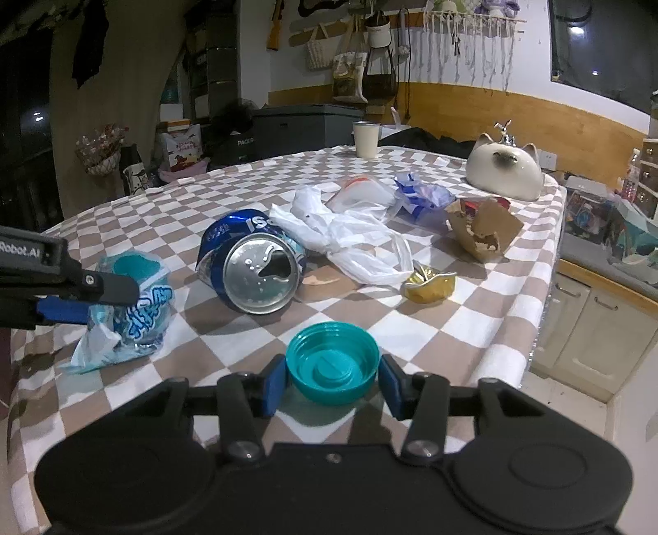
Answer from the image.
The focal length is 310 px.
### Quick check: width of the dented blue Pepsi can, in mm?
around 66 millimetres

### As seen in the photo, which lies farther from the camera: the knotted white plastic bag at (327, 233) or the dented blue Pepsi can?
the knotted white plastic bag

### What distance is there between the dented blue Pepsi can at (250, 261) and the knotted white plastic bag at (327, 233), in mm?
around 69 millimetres

